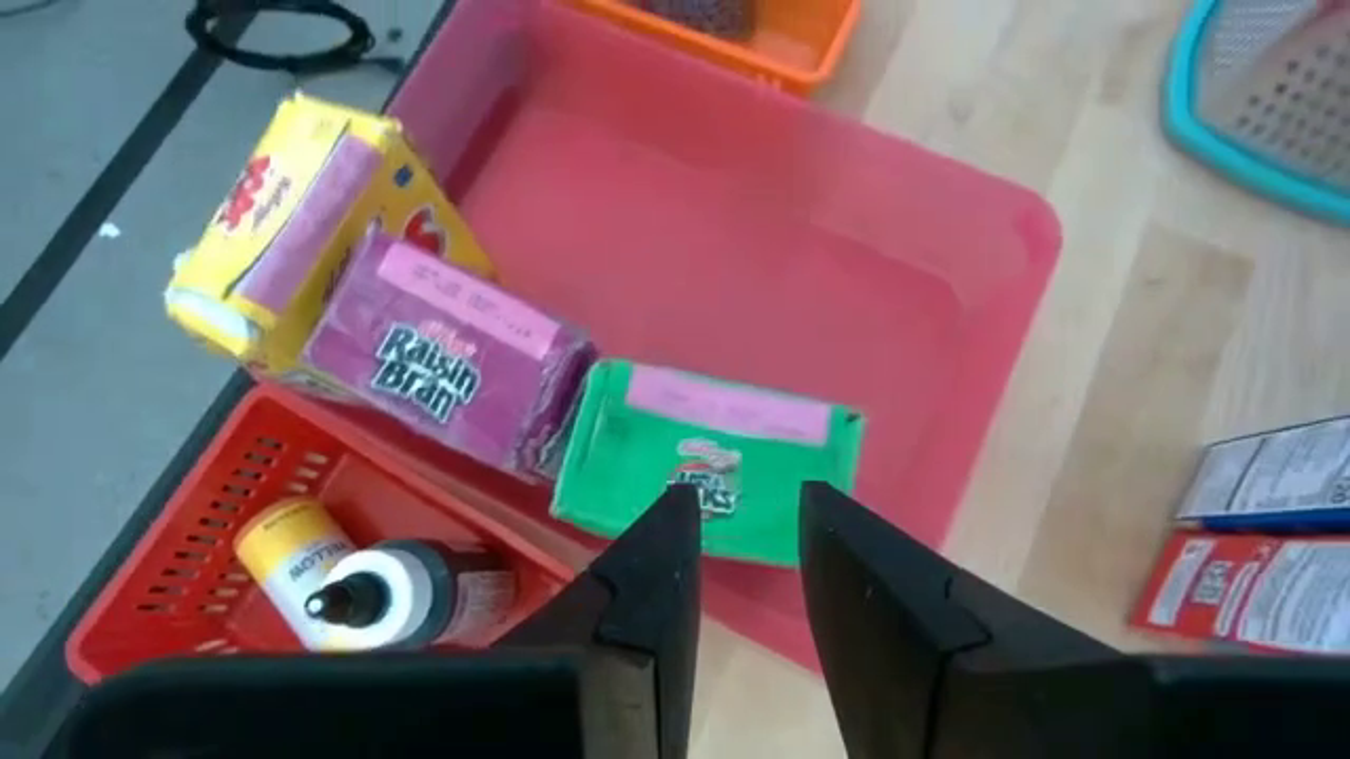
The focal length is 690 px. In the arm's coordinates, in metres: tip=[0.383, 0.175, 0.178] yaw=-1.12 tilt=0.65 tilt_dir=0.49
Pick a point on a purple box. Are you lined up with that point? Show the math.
Purple box: at (433, 367)
Where the gripper would land if lowered straight down: (730, 537)
Gap right in the image ≈ -0.077 m
Gap up in the image ≈ 0.044 m
Image right, in the arm's axes = (cos(yaw), sin(yaw)) = (cos(-1.12), sin(-1.12)) = (0.436, -0.900)
Image up, in the arm's axes = (-sin(yaw), cos(yaw)) = (0.900, 0.436)
Move = gap right × image right + gap up × image up = -0.077 × (0.436, -0.900) + 0.044 × (0.900, 0.436) = (0.006, 0.088) m
Target = tip + move = (0.383, 0.175) + (0.006, 0.088) = (0.389, 0.263) m
Distance to move = √(0.006² + 0.088²) = 0.088 m
Lined up (within 0.02 m)? 0.088 ≥ 0.02, so no
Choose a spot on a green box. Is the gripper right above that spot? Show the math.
Green box: at (707, 452)
Where the gripper would land if lowered straight down: (730, 537)
Gap right in the image ≈ -0.005 m
Gap up in the image ≈ 0.021 m
Image right, in the arm's axes = (cos(yaw), sin(yaw)) = (cos(-1.12), sin(-1.12)) = (0.436, -0.900)
Image up, in the arm's axes = (-sin(yaw), cos(yaw)) = (0.900, 0.436)
Move = gap right × image right + gap up × image up = -0.005 × (0.436, -0.900) + 0.021 × (0.900, 0.436) = (0.017, 0.014) m
Target = tip + move = (0.383, 0.175) + (0.017, 0.014) = (0.400, 0.189) m
Distance to move = √(0.017² + 0.014²) = 0.022 m
Lined up (within 0.02 m)? 0.022 ≥ 0.02, so no
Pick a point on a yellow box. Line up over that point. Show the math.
Yellow box: at (298, 220)
Where the gripper would land if lowered straight down: (730, 537)
Gap right in the image ≈ -0.114 m
Gap up in the image ≈ 0.083 m
Image right, in the arm's axes = (cos(yaw), sin(yaw)) = (cos(-1.12), sin(-1.12)) = (0.436, -0.900)
Image up, in the arm's axes = (-sin(yaw), cos(yaw)) = (0.900, 0.436)
Move = gap right × image right + gap up × image up = -0.114 × (0.436, -0.900) + 0.083 × (0.900, 0.436) = (0.025, 0.139) m
Target = tip + move = (0.383, 0.175) + (0.025, 0.139) = (0.408, 0.314) m
Distance to move = √(0.025² + 0.139²) = 0.141 m
Lined up already (within 0.02 m)? 0.141 ≥ 0.02, so no
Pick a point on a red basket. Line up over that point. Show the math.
Red basket: at (235, 570)
Where the gripper would land if lowered straight down: (730, 537)
Gap right in the image ≈ -0.195 m
Gap up in the image ≈ -0.002 m
Image right, in the arm's axes = (cos(yaw), sin(yaw)) = (cos(-1.12), sin(-1.12)) = (0.436, -0.900)
Image up, in the arm's axes = (-sin(yaw), cos(yaw)) = (0.900, 0.436)
Move = gap right × image right + gap up × image up = -0.195 × (0.436, -0.900) + (-0.002) × (0.900, 0.436) = (-0.087, 0.175) m
Target = tip + move = (0.383, 0.175) + (-0.087, 0.175) = (0.296, 0.350) m
Distance to move = √((-0.087)² + 0.175²) = 0.195 m
Lined up already (within 0.02 m)? 0.195 ≥ 0.02, so no
